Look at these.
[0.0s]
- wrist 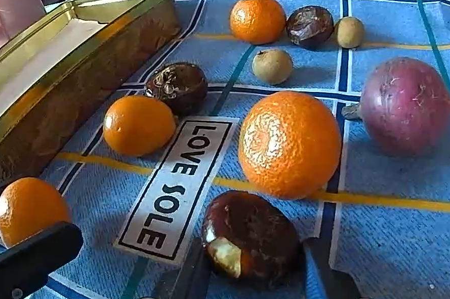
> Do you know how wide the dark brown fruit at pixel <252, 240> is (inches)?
1.5 inches.
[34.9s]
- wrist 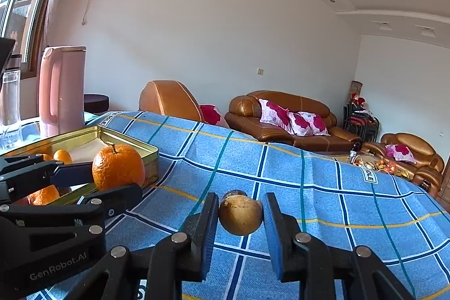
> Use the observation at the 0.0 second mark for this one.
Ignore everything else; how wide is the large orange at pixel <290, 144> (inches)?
1.8 inches.
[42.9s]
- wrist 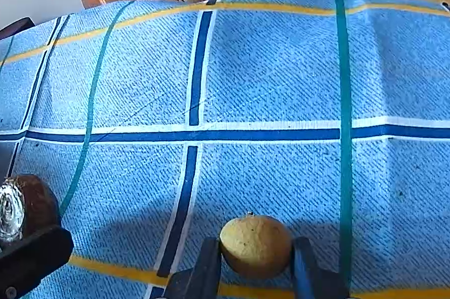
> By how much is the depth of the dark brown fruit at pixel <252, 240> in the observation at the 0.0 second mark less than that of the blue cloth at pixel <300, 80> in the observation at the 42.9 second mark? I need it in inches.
1.8 inches.
